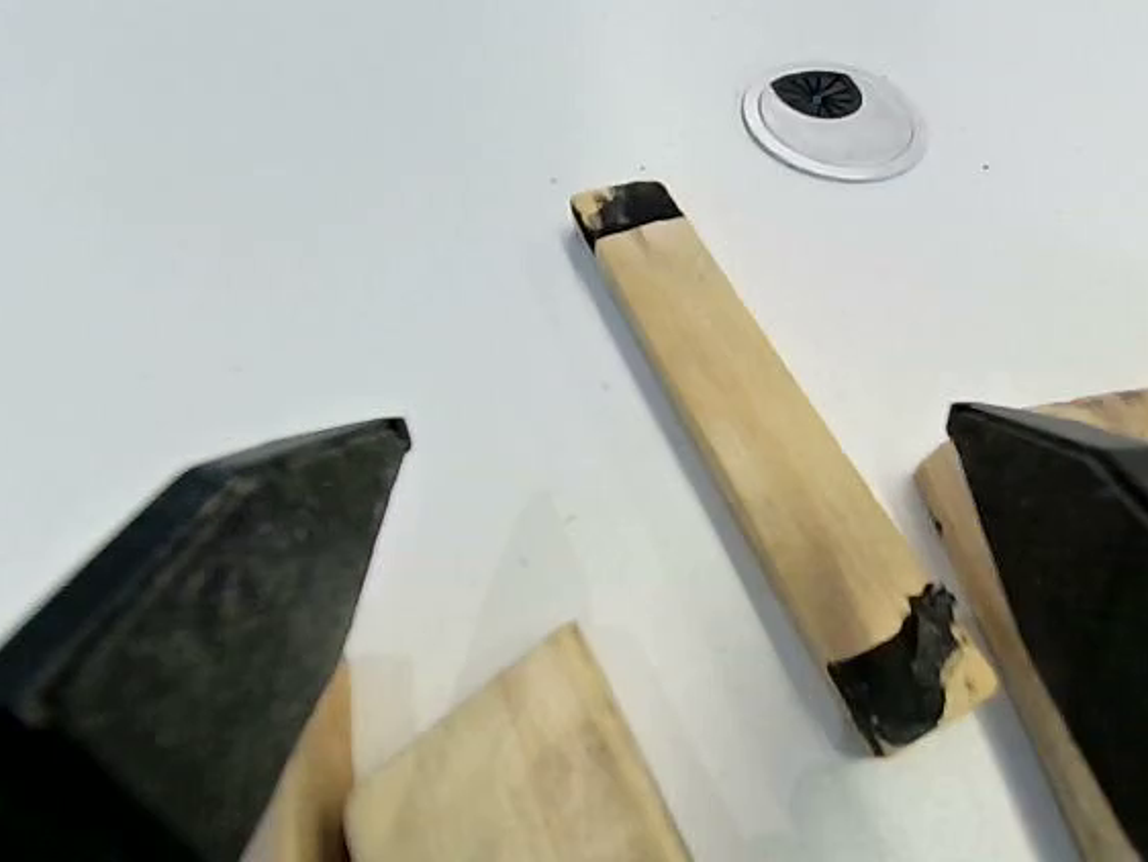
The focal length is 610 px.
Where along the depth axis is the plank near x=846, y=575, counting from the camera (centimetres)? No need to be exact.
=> 13
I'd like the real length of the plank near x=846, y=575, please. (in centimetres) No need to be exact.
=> 16
